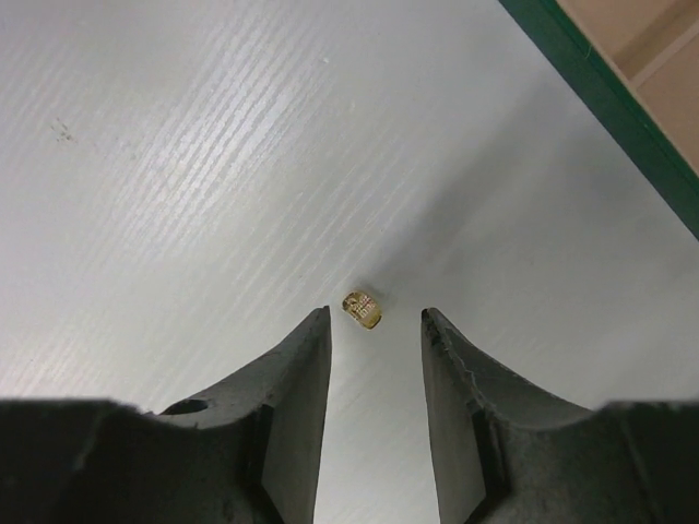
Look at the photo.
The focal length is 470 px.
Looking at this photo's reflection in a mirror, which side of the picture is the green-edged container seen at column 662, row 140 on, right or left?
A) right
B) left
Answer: B
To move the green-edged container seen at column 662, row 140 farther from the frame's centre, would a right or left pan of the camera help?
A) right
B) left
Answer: B
